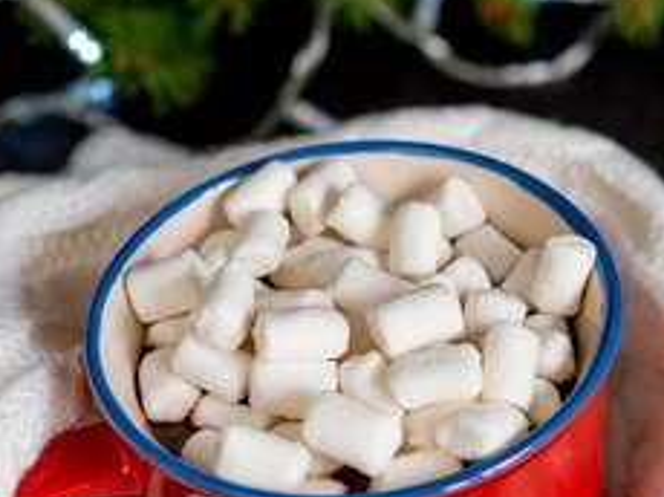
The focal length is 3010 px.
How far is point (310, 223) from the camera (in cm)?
55.9
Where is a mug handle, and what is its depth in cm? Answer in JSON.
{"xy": [67, 486], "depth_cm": 53.3}
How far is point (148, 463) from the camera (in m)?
0.52
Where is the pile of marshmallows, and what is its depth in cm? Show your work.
Position in the image: (356, 333)
Edge pixels: (142, 356), (575, 310)
Apparent size = √((575 - 142)² + (356 - 310)²) = 435 px
True size ≈ 7.6 cm
Depth = focal length · true size / apparent size = 3010 · 7.6 / 435 = 52.6 cm
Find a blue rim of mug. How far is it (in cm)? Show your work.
Position in the image: (394, 495)
Edge pixels: (88, 374), (619, 310)
Apparent size = √((619 - 88)² + (374 - 310)²) = 535 px
True size ≈ 9.0 cm
Depth = focal length · true size / apparent size = 3010 · 9.0 / 535 = 50.6 cm
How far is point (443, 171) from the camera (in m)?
0.57
